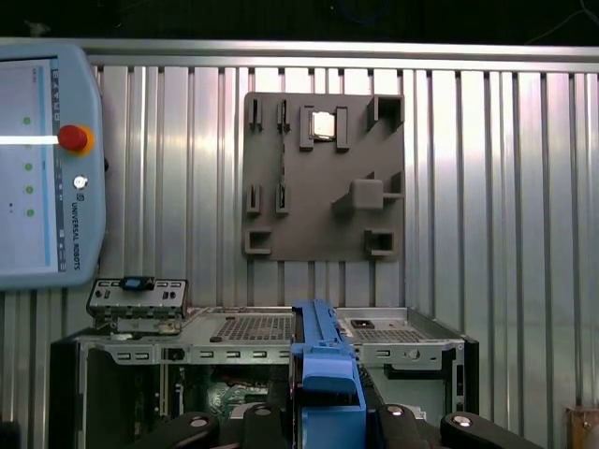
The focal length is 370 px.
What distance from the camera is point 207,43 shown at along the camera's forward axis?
1.592 feet

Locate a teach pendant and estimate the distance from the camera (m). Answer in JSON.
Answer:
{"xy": [42, 168], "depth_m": 0.439}

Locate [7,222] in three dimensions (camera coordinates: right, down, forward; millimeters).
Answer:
(-351, -8, 441)

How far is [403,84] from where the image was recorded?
494 mm

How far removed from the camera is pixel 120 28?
1298 millimetres

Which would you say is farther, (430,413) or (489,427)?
(430,413)

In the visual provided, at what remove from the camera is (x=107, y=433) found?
14.04 inches

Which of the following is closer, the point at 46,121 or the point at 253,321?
the point at 253,321

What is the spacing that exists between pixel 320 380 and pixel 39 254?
17.71 inches

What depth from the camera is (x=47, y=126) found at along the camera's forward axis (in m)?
0.439

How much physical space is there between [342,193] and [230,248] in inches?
6.30

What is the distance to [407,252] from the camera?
0.486 metres

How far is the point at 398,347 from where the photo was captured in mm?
311

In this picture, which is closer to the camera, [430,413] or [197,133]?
[430,413]

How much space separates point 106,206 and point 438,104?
45.8 cm

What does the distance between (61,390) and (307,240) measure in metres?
0.294

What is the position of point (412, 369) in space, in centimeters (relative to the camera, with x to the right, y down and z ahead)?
(9.6, 12.1, 31.5)

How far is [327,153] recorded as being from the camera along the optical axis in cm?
47.6
